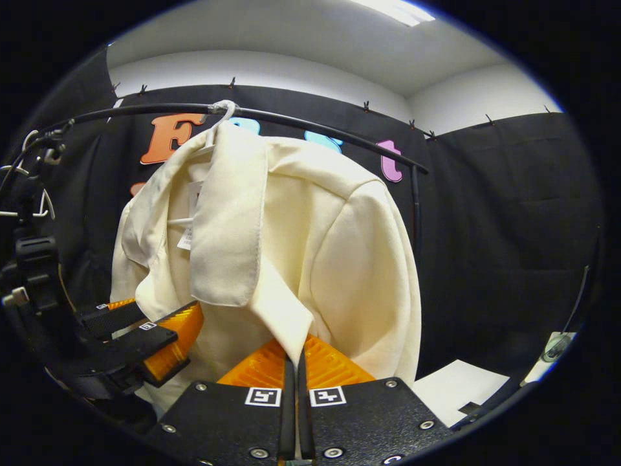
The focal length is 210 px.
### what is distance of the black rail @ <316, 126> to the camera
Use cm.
29.9 cm

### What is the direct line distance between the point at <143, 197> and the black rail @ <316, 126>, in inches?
11.4 in

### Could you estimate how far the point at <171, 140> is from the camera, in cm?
69.1 cm

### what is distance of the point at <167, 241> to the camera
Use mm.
220 mm

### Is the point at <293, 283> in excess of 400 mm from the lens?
nope

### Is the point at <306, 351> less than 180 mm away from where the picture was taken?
yep

